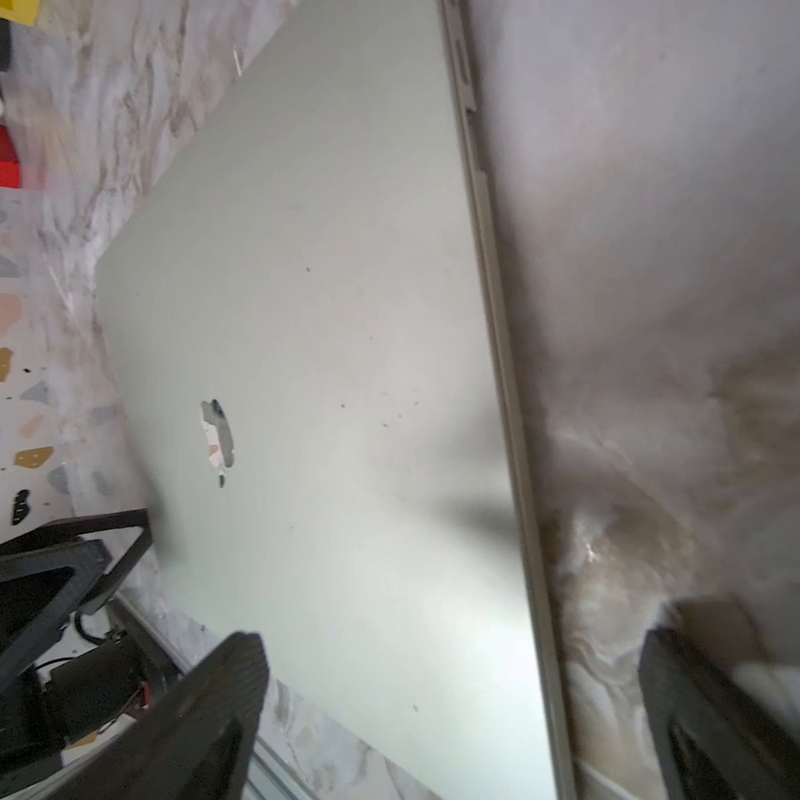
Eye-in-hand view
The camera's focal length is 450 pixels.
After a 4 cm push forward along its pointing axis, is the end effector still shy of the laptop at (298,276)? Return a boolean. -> True
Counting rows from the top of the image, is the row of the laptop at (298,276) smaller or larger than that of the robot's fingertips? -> Smaller.
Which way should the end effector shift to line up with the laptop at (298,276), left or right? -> Left.
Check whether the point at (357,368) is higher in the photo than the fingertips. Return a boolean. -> True.
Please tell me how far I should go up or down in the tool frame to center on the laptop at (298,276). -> Up: 5.7 cm.
